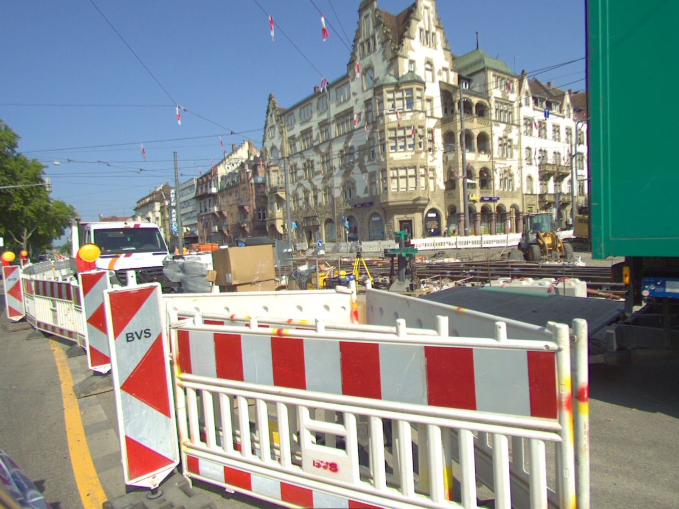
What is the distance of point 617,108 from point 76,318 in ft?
22.8

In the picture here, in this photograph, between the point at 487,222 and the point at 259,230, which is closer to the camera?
the point at 487,222

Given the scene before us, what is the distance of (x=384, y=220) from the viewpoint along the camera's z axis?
138ft

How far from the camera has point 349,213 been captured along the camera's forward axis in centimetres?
4678

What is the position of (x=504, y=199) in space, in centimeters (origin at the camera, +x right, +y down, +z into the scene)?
(1773, -574, 4548)

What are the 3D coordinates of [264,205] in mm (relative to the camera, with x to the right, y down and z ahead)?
(-11011, -7069, 62187)

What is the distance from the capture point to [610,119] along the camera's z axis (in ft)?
9.96

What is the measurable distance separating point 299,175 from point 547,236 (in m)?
36.7

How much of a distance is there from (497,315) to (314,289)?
2.19 m

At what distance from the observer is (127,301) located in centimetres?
448

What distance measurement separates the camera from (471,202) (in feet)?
138

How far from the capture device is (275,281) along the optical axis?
5280 mm

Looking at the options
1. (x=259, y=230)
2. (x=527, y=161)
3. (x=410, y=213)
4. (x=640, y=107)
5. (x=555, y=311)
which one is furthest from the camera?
(x=259, y=230)

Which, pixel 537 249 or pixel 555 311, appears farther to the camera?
pixel 537 249

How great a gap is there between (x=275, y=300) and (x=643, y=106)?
4018 millimetres

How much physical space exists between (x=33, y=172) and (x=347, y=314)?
55.7m

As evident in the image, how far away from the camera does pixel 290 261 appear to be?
14.5 m

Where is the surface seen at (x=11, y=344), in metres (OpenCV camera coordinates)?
(-5.78, 1.53, 7.42)

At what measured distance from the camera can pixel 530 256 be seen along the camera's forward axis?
77.6 feet

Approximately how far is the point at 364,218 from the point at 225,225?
41.1m

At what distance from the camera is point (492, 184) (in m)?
44.2

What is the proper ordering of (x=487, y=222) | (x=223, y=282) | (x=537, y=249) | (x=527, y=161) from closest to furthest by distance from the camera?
(x=223, y=282) < (x=537, y=249) < (x=487, y=222) < (x=527, y=161)

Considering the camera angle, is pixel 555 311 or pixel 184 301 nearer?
pixel 555 311
